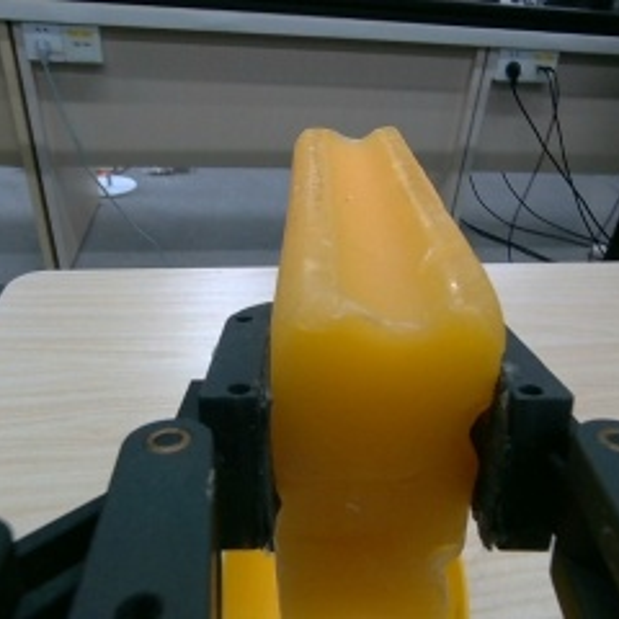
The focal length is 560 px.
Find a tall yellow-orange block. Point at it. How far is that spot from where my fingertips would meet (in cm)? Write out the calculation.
Where the fingertips would meet: at (362, 346), depth ≈ 11.4 cm
Tall yellow-orange block: at (388, 323), depth ≈ 7.2 cm
Forward = object depth - fingertip depth = 7.2 - 11.4 = -4.2 cm
Right of the fingertips ≈ 0.0 cm
Down from the fingertips ≈ -0.6 cm
Distance = sqrt(forward^2 + right^2 + down^2) = sqrt((-4.2)^2 + 0.0^2 + (-0.6)^2) = 4.2 cm
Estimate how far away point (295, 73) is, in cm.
135.6
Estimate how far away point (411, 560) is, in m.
0.088
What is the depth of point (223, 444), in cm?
7.5
